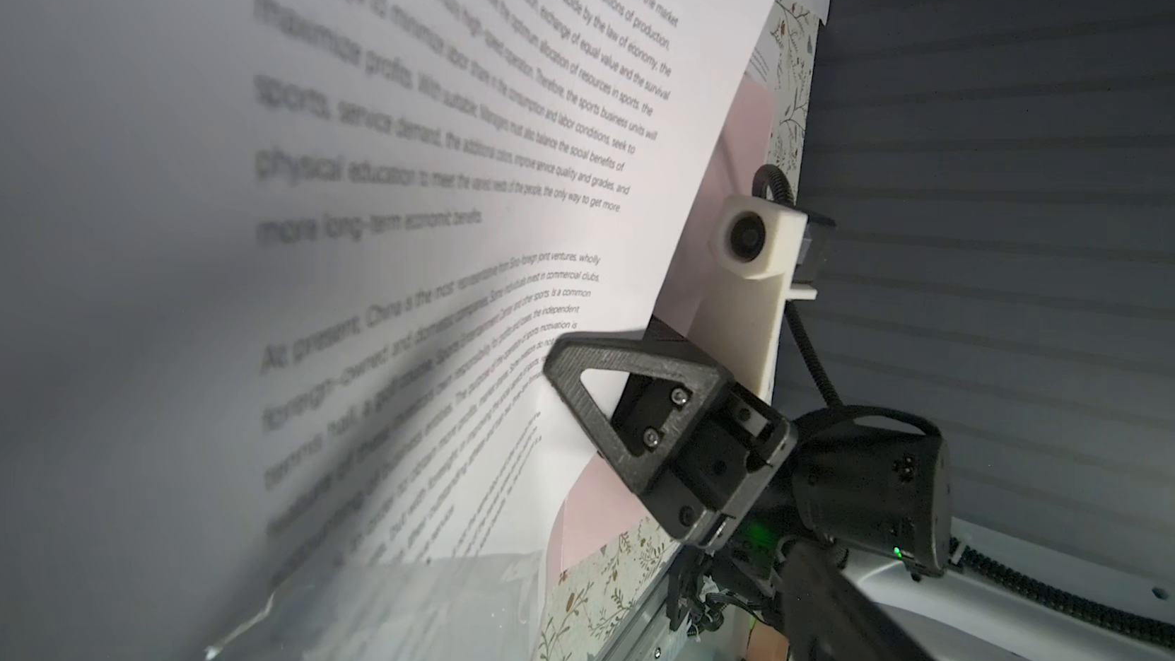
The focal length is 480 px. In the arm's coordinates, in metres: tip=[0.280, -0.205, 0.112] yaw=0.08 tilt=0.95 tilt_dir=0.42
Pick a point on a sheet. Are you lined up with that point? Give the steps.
Sheet: pixel (453, 31)
Spot straight below the gripper: (421, 498)
Gap right in the image ≈ -0.008 m (measured parallel to the ground, though from here the point appears right of the landing spot)
Gap up in the image ≈ 0.094 m
Image right, in the arm's axes = (cos(yaw), sin(yaw)) = (cos(0.08), sin(0.08)) = (0.997, 0.080)
Image up, in the arm's axes = (-sin(yaw), cos(yaw)) = (-0.080, 0.997)
Move = gap right * image right + gap up * image up = -0.008 * (0.997, 0.080) + 0.094 * (-0.080, 0.997) = (-0.015, 0.093) m
Goal = tip + move = (0.280, -0.205) + (-0.015, 0.093) = (0.265, -0.112) m
Distance to move = sqrt((-0.015)^2 + 0.093^2) = 0.094 m
Lined up (within 0.02 m)? 0.094 >= 0.02, so no
